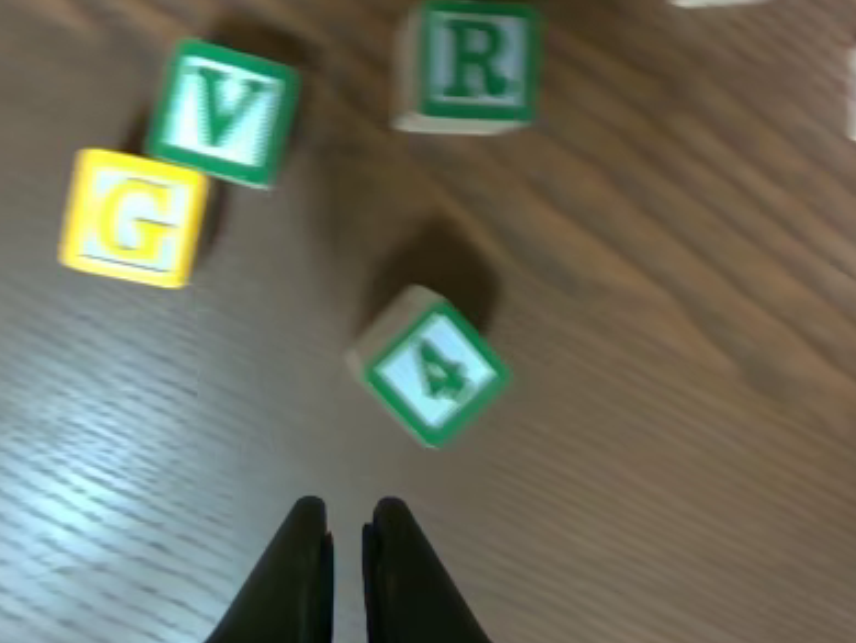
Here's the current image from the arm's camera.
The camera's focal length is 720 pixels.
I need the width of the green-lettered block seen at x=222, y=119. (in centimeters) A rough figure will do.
about 3 cm

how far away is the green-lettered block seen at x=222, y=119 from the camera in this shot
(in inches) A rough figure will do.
about 7 in

